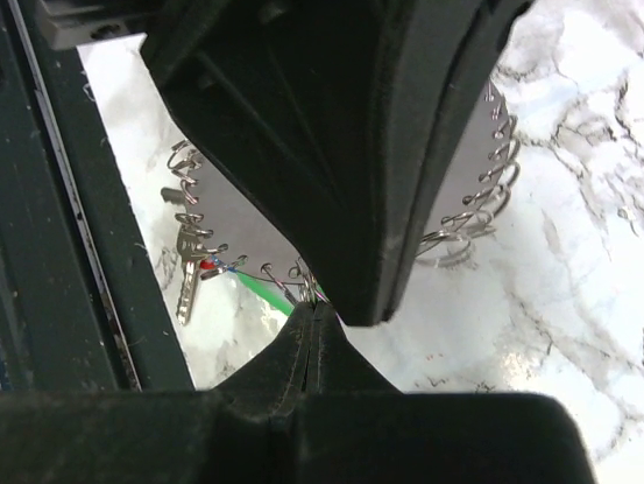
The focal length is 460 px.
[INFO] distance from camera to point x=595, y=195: 7.9 in
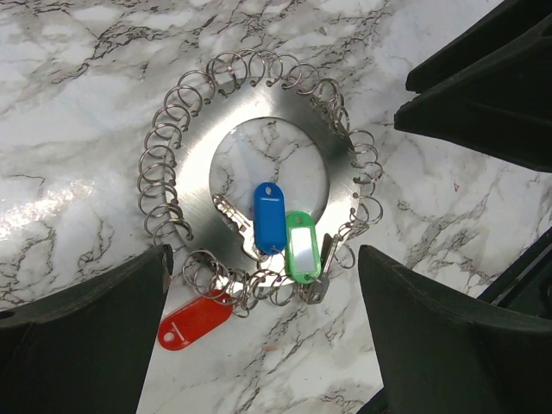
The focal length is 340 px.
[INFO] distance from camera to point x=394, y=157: 11.0 in
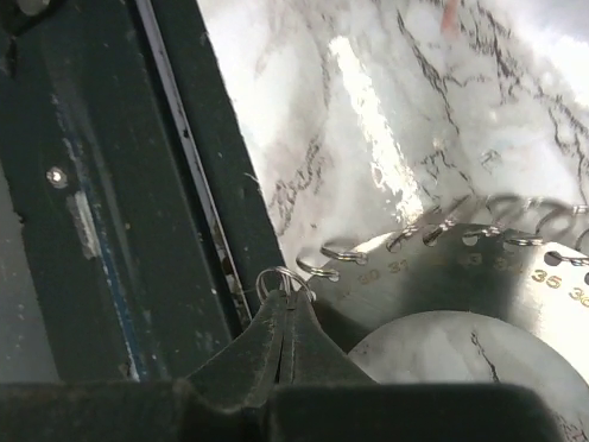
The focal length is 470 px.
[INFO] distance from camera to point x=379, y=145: 6.6 in
